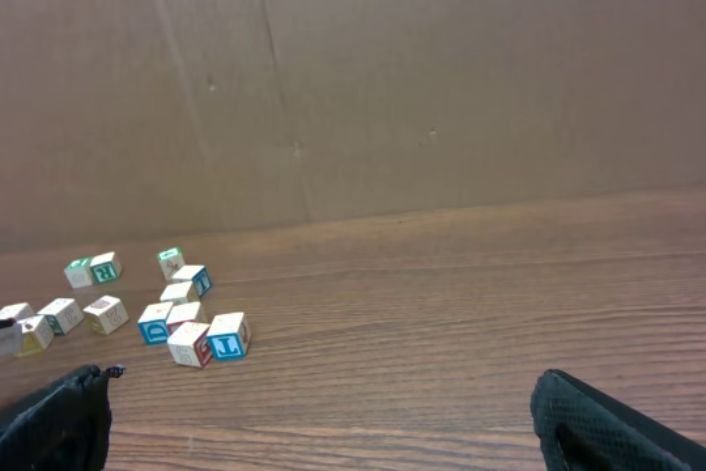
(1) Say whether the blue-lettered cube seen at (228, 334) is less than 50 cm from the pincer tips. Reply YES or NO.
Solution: YES.
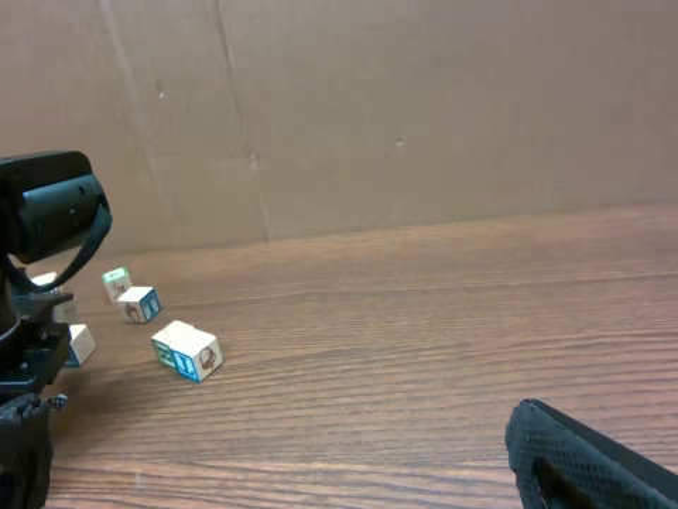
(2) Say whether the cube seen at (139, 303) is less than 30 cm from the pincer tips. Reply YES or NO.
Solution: NO.
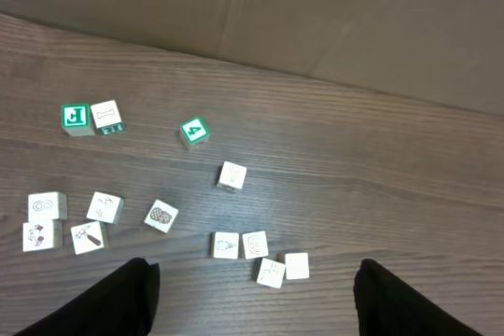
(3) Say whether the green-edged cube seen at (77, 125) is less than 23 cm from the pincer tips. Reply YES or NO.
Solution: NO.
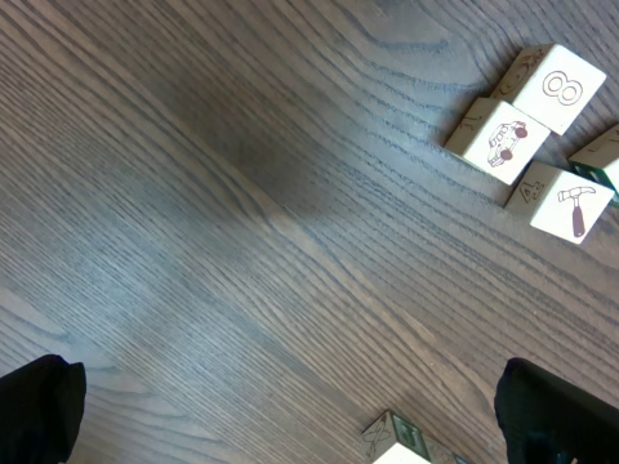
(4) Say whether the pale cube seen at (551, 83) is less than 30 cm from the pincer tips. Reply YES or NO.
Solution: YES.
